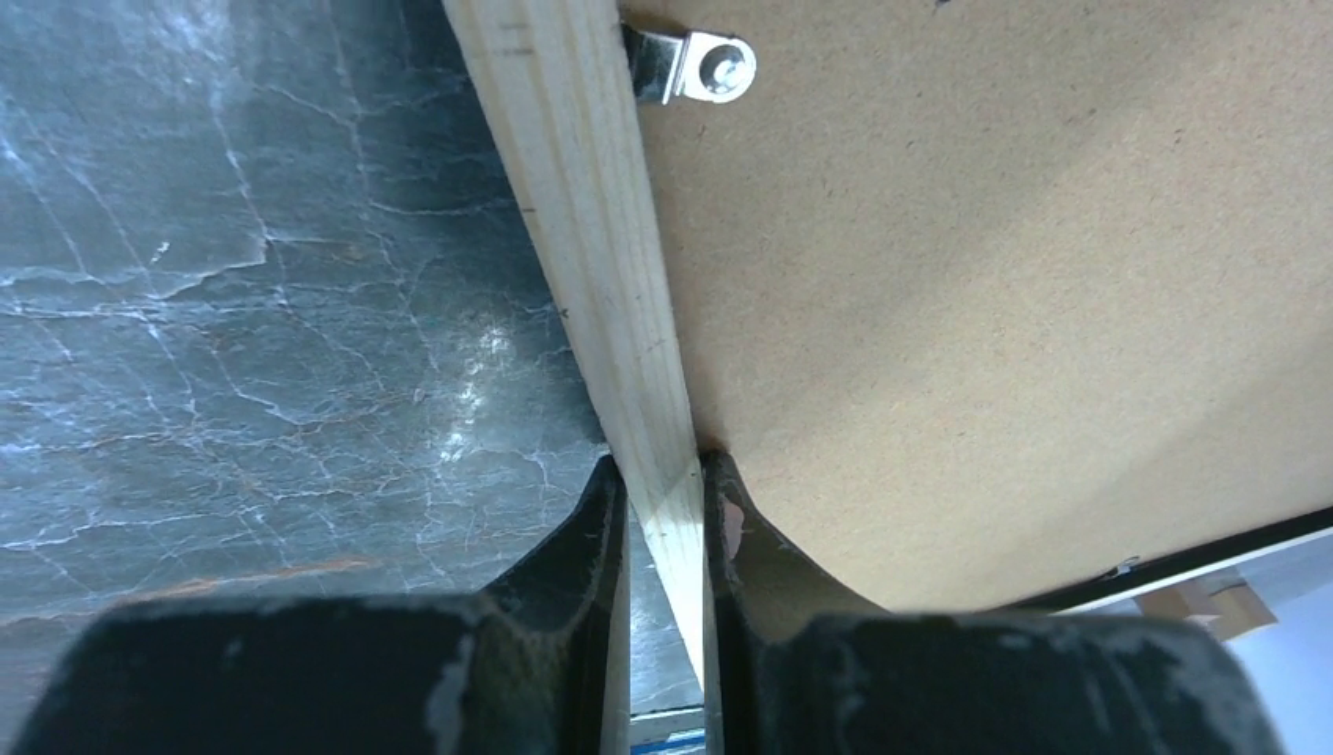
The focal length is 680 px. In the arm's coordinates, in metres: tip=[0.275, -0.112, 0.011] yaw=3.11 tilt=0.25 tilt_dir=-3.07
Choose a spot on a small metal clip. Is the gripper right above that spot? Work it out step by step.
Small metal clip: at (697, 66)
Where the gripper would land: (661, 440)
Offset right in the image: about 0.005 m
Offset up in the image: about 0.085 m
Image right, in the arm's axes = (cos(yaw), sin(yaw)) = (cos(3.11), sin(3.11)) = (-1.000, 0.032)
Image up, in the arm's axes = (-sin(yaw), cos(yaw)) = (-0.032, -1.000)
Move = offset right * image right + offset up * image up = 0.005 * (-1.000, 0.032) + 0.085 * (-0.032, -1.000) = (-0.008, -0.085) m
Goal = tip + move = (0.275, -0.112) + (-0.008, -0.085) = (0.267, -0.197) m
Length of the move = sqrt((-0.008)^2 + (-0.085)^2) = 0.085 m
Lined up (within 0.02 m)? 0.085 >= 0.02, so no
